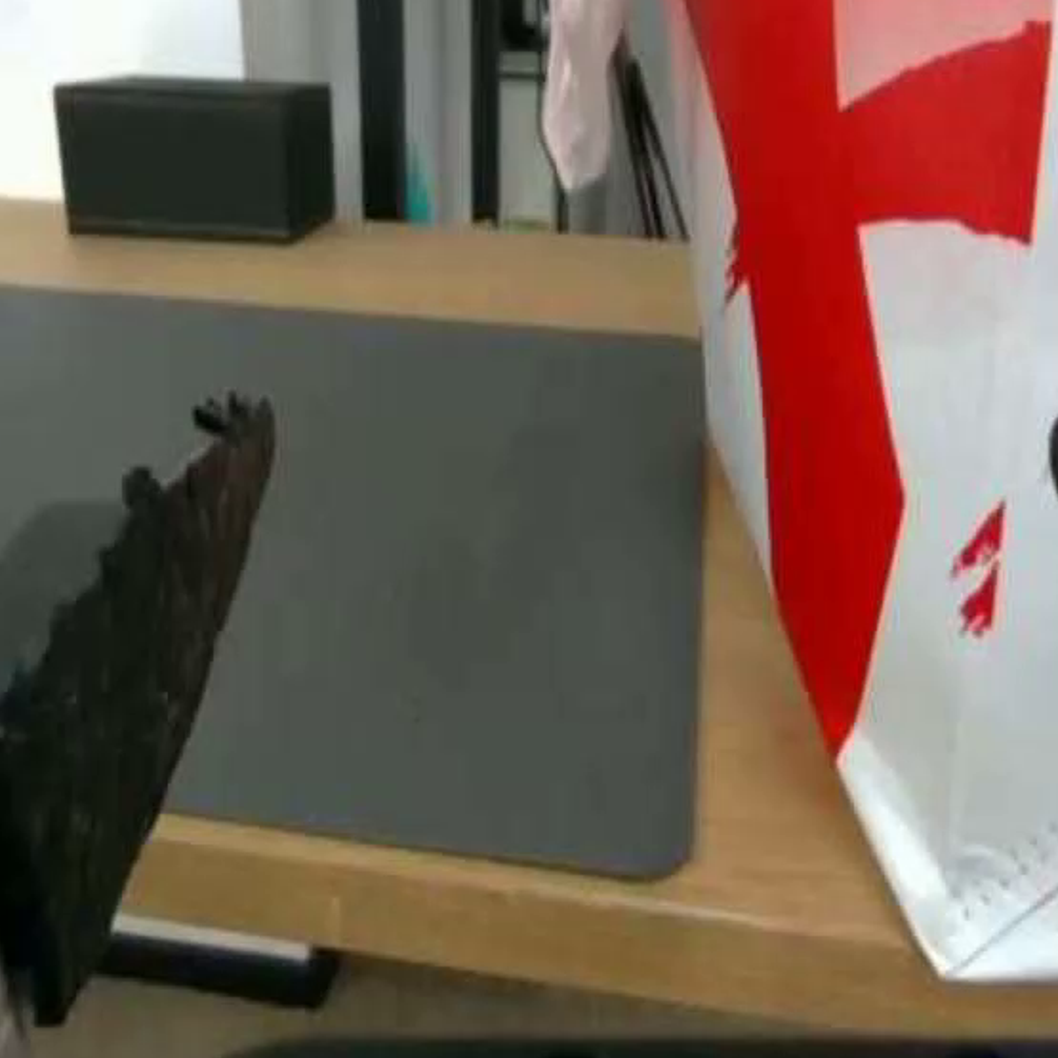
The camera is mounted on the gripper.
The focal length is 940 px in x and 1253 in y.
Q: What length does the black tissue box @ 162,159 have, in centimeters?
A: 23.0 cm
